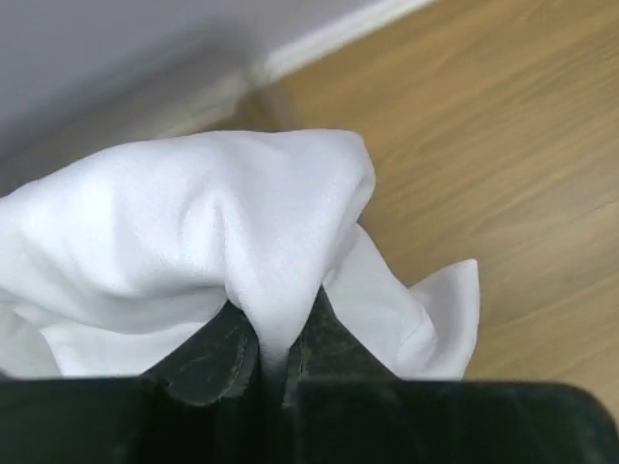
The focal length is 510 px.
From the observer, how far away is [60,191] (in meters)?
0.129

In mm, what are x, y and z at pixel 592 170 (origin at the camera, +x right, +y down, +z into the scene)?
(269, -59, 486)

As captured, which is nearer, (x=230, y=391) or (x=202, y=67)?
(x=230, y=391)

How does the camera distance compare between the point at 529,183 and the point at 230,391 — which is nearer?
the point at 230,391

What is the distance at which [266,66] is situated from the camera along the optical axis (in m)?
0.546

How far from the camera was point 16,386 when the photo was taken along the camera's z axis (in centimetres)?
3.5

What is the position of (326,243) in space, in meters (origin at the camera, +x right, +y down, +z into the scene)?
(0.004, 0.003, 0.120)

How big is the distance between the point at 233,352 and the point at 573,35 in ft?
1.833

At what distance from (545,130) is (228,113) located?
319 millimetres

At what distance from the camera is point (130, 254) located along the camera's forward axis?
0.123m

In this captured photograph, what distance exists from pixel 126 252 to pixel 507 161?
451 millimetres

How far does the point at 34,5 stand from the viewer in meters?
0.353

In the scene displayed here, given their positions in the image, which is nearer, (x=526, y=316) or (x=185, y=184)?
(x=185, y=184)

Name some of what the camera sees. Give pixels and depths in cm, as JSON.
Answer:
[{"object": "white shirt", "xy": [183, 247], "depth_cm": 12.0}]

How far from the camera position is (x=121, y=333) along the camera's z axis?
0.145m

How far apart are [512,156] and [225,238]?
44.6 centimetres

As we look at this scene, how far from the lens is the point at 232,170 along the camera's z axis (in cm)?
12.7

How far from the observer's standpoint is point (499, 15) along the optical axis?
53.3 cm
